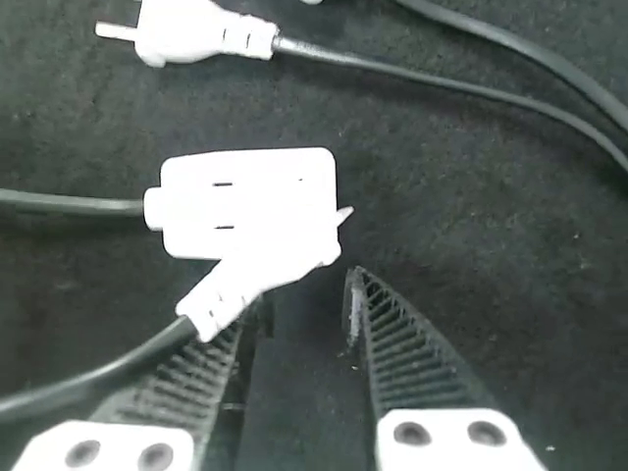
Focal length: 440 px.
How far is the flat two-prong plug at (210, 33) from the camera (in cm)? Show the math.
True size ≈ 5.7 cm
Endpoints: (96, 33), (278, 33)
Size in the image = 278 - 96 = 182 px
Distance from the camera = focal length * true size / size in the image = 440 * 5.7 / 182 = 13.8 cm
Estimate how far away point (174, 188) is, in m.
0.120
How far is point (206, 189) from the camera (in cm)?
11.9
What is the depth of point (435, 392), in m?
0.085
